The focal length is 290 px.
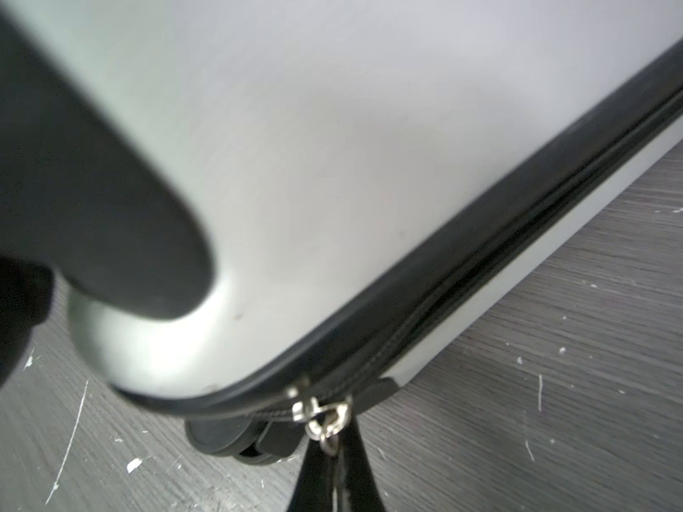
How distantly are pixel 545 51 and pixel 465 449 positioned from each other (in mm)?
156

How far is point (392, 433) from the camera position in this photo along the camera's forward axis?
157 millimetres

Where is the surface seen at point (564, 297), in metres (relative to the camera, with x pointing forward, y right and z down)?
(0.165, 0.126, 0.022)

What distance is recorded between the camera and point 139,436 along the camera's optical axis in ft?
0.663

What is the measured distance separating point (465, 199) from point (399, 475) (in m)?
0.143

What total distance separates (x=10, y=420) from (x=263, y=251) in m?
0.371

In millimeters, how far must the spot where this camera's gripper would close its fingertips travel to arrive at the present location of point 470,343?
107

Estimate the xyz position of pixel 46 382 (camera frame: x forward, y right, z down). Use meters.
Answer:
(0.259, -0.272, 0.109)

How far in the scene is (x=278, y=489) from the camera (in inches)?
6.29

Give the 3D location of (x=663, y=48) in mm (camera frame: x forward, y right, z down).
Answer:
(73, 80, -48)

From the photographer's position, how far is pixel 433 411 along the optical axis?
6.16 inches

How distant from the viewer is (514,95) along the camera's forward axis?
61mm

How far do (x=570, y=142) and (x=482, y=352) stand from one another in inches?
4.82

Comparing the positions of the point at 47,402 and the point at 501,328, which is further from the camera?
the point at 47,402

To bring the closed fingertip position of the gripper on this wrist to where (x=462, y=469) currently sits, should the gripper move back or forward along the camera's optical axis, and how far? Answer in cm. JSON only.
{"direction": "forward", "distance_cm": 4.6}

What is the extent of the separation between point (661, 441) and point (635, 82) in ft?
0.468

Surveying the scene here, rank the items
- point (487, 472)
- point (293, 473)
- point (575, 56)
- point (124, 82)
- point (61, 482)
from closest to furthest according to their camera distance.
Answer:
point (124, 82), point (575, 56), point (487, 472), point (293, 473), point (61, 482)

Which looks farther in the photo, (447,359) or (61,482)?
(61,482)

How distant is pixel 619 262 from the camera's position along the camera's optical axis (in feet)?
0.542

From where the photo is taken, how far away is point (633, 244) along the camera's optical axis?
0.168 meters

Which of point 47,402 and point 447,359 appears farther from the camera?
point 47,402

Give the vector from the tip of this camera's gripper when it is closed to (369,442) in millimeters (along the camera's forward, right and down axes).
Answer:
(64, 18, 45)

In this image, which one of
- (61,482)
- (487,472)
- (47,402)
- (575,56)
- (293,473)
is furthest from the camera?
(47,402)

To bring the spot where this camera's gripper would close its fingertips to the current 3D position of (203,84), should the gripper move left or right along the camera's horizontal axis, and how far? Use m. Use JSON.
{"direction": "left", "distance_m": 0.017}

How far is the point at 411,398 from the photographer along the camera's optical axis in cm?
16.2

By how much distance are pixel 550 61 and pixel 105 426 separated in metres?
0.316

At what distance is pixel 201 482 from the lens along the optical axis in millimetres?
174
